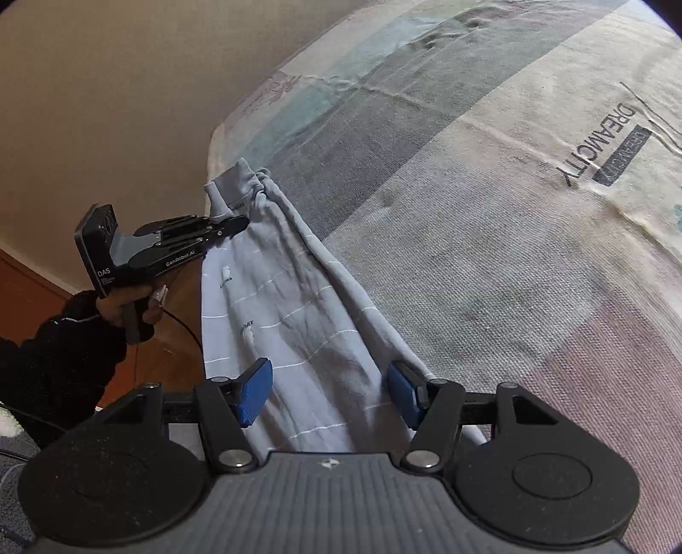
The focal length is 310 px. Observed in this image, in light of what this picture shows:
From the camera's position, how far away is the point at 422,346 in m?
0.160

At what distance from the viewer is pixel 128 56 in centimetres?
95.2

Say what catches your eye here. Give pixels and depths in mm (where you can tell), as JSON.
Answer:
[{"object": "bed", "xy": [489, 238], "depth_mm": 160}, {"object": "cable", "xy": [184, 325]}, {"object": "cuff", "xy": [232, 187], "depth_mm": 355}, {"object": "dark sleeve", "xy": [59, 353]}, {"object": "grey garment", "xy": [290, 323], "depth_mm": 225}]

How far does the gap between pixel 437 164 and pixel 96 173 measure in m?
1.770

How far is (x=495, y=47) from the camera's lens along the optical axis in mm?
227

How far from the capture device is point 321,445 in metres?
0.146

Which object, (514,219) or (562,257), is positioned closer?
(562,257)

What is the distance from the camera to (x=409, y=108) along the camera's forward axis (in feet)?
0.857

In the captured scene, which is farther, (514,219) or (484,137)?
(484,137)

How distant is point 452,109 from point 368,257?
0.153 meters

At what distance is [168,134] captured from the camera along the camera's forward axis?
51.02 inches

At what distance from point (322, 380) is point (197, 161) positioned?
5.278 feet

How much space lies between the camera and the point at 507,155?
17.2 centimetres

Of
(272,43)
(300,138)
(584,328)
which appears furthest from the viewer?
(272,43)

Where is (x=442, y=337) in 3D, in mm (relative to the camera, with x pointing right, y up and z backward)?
(57, -23, -154)

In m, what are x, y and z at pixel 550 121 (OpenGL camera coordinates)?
(0.154, 0.119, -0.158)

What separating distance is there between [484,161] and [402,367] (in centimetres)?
14.9

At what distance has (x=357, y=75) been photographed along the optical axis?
38.6cm
